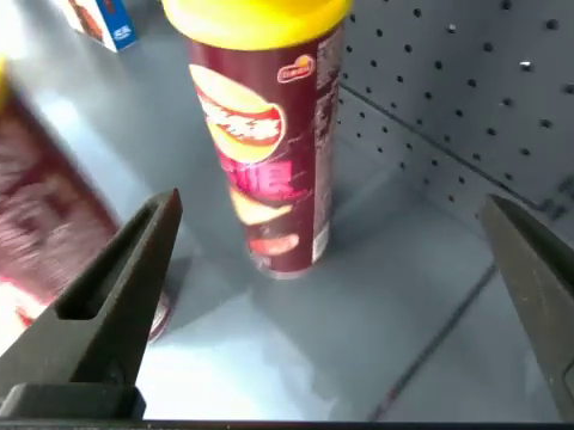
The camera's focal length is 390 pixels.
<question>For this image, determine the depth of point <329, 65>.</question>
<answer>Looks like 16.0cm.</answer>
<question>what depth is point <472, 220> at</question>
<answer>Roughly 31.0cm.</answer>
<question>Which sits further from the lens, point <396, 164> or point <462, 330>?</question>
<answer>point <396, 164></answer>
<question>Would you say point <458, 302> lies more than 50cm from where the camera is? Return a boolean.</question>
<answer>false</answer>
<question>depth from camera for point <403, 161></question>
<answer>32.9cm or so.</answer>
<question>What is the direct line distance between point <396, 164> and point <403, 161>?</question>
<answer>Approximately 0.9cm.</answer>
